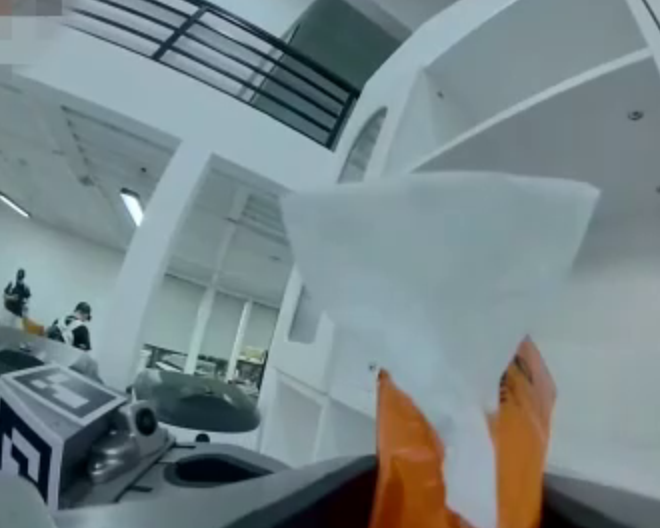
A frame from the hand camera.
Which of the surface at x=545, y=173 and the surface at x=205, y=325 is at the greater distance from the camera?
1. the surface at x=545, y=173
2. the surface at x=205, y=325
2.

Which of the surface at x=263, y=251 and the surface at x=221, y=87 is at the greater distance from the camera?
1. the surface at x=221, y=87
2. the surface at x=263, y=251
2.

Which of the surface at x=423, y=289 and the surface at x=535, y=49 is at the greater distance from the camera?
1. the surface at x=423, y=289
2. the surface at x=535, y=49
2.

Depth to the surface at x=431, y=247, please.
1. 7.3 cm
2. 13.7 cm
1.

